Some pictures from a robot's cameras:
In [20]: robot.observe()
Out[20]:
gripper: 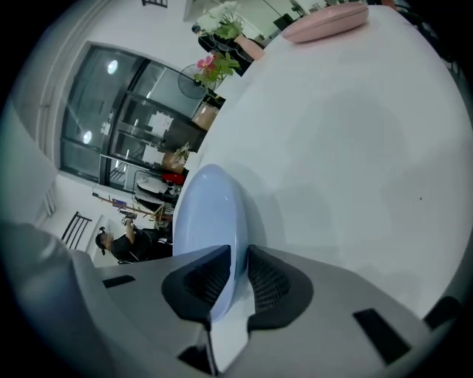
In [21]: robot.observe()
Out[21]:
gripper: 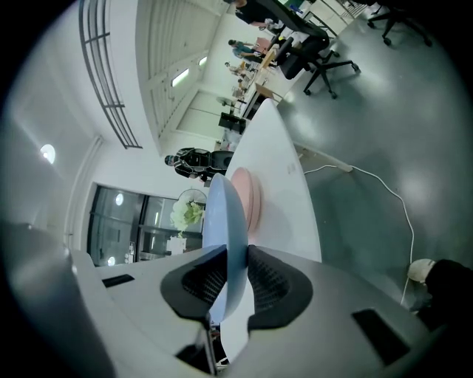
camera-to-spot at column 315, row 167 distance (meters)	1.00
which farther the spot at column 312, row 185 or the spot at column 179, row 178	spot at column 179, row 178
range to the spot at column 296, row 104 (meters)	1.28
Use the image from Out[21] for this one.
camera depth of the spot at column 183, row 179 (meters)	3.32
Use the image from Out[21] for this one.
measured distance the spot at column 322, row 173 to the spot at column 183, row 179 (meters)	3.54
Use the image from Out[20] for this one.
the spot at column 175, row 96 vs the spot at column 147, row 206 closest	spot at column 175, row 96
